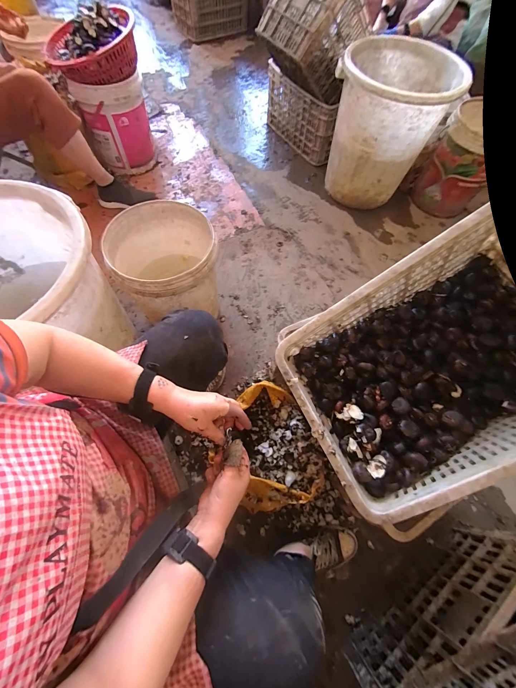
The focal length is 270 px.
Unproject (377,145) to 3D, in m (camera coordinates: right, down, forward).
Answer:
(0.468, -0.780, 1.054)

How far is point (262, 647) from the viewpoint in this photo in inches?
13.41

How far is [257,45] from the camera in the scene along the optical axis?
195.4 cm

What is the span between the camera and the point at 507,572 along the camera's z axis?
568 mm

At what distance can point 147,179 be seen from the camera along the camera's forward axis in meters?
1.423

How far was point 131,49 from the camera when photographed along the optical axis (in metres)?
1.061

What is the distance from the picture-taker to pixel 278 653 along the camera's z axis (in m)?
0.339

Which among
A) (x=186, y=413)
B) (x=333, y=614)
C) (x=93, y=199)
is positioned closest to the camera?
(x=186, y=413)

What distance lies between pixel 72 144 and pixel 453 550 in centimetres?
180.9

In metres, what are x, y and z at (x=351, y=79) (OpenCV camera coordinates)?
(0.355, -1.001, 1.018)

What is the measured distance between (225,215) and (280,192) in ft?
1.110

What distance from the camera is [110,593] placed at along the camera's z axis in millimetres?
316

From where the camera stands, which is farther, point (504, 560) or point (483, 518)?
point (483, 518)

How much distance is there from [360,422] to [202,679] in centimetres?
41.8

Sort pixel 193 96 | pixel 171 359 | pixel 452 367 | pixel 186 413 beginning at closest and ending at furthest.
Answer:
pixel 186 413, pixel 171 359, pixel 452 367, pixel 193 96

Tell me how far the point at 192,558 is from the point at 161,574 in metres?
0.041

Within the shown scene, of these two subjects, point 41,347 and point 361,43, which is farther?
point 361,43

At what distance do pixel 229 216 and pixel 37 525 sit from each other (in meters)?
1.350

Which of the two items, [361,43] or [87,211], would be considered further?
[87,211]

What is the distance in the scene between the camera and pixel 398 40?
1.145 metres

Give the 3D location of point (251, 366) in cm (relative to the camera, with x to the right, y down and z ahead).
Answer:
(-2.5, 8.3, 97.7)

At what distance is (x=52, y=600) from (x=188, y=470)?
66.0 cm

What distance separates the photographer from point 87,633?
0.978 feet
